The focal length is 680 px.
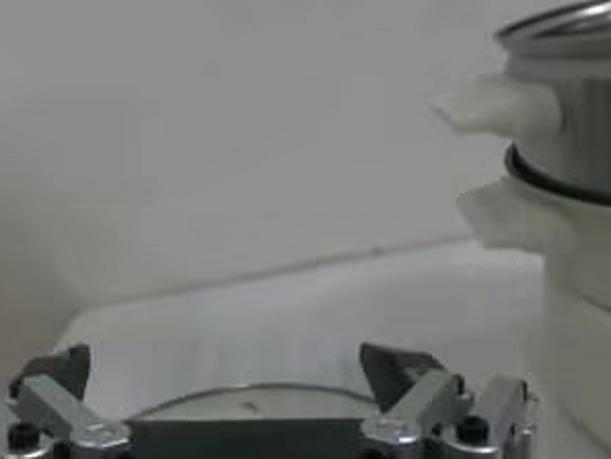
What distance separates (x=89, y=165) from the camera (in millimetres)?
685

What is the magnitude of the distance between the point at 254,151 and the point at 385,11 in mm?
183

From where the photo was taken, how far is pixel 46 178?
687mm

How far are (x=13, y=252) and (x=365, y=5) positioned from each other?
17.77 inches

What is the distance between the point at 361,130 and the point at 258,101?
4.15 inches

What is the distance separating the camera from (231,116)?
674 millimetres

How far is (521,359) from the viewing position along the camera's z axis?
0.489 m

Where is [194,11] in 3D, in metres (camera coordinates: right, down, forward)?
(-0.109, -0.212, 0.641)

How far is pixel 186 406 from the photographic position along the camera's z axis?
48.7 cm

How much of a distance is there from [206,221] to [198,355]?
0.179m

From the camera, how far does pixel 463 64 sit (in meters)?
0.667

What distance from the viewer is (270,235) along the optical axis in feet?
2.341

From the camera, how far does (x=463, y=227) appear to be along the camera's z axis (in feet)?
2.350

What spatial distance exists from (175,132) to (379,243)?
0.238 metres

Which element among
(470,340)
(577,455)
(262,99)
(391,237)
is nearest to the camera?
(577,455)

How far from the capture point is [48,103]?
0.663 m

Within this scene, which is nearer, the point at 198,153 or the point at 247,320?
the point at 247,320

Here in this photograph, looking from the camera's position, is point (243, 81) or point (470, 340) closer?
point (470, 340)

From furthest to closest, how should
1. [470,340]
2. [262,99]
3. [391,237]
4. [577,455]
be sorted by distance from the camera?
[391,237] > [262,99] > [470,340] > [577,455]

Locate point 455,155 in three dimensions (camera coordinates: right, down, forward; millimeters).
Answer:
(143, -73, 694)

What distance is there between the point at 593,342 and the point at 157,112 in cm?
46.0

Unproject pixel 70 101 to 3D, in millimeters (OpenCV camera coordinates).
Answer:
(-242, -131, 664)

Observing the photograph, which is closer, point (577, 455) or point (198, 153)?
point (577, 455)
